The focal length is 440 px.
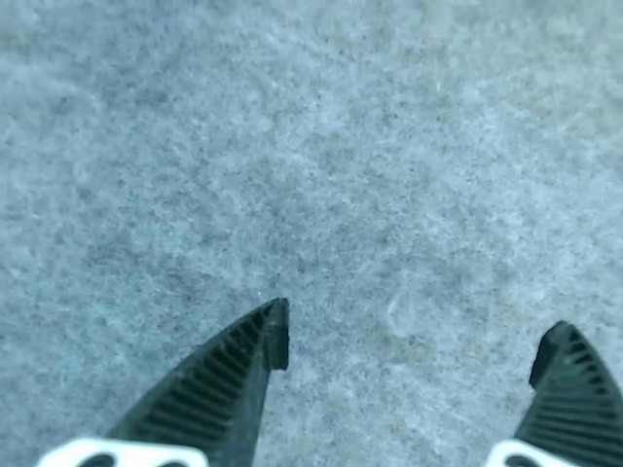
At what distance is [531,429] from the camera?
0.257ft

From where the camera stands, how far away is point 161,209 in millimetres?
141

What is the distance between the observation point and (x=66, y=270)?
0.449 ft

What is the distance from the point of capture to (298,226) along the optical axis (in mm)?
142

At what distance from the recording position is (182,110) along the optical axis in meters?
0.147

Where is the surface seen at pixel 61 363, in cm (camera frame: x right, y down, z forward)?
(-7.8, 3.9, 13.2)

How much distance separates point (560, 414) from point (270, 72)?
129 mm

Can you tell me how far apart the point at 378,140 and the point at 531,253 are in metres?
0.063

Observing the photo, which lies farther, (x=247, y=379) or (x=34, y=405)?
(x=34, y=405)

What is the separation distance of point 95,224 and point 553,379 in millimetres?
132

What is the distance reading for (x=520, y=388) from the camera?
0.456ft

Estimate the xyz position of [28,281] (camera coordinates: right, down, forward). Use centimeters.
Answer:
(-9.0, 1.5, 13.6)

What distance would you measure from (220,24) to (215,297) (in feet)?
0.309

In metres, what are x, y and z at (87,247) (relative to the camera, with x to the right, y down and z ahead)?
(-0.073, 0.004, 0.138)

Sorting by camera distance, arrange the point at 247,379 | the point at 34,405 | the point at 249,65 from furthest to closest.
the point at 249,65, the point at 34,405, the point at 247,379

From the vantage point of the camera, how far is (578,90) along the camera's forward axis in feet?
0.521

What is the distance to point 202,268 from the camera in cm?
13.9

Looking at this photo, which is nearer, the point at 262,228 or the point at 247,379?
the point at 247,379

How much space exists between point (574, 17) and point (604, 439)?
0.154 meters

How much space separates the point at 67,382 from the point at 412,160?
0.128 meters

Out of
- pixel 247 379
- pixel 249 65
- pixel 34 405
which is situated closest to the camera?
pixel 247 379

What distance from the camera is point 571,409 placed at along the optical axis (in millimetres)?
81

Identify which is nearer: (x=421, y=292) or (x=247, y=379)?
(x=247, y=379)
